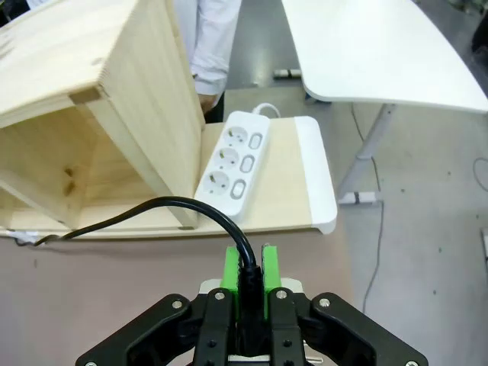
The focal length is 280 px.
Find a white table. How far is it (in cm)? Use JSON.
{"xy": [382, 45], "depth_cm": 67.9}
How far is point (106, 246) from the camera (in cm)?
44.3
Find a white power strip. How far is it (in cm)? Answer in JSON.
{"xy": [233, 162], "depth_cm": 40.2}
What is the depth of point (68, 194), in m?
0.36
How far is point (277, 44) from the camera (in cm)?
204.7
